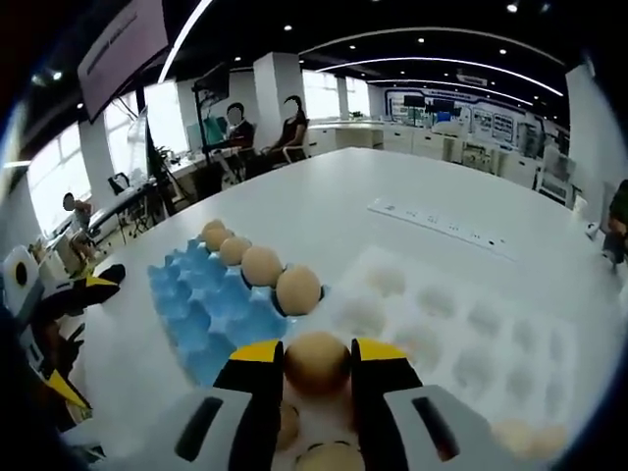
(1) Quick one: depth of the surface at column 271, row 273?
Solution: It's about 20.0 centimetres away.
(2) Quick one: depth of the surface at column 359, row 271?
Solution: It's about 20.1 centimetres away.
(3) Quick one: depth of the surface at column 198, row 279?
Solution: It's about 21.4 centimetres away.
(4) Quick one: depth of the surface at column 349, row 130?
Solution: It's about 296.6 centimetres away.
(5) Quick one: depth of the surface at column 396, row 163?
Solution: It's about 68.7 centimetres away.
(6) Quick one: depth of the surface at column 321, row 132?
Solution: It's about 296.3 centimetres away.
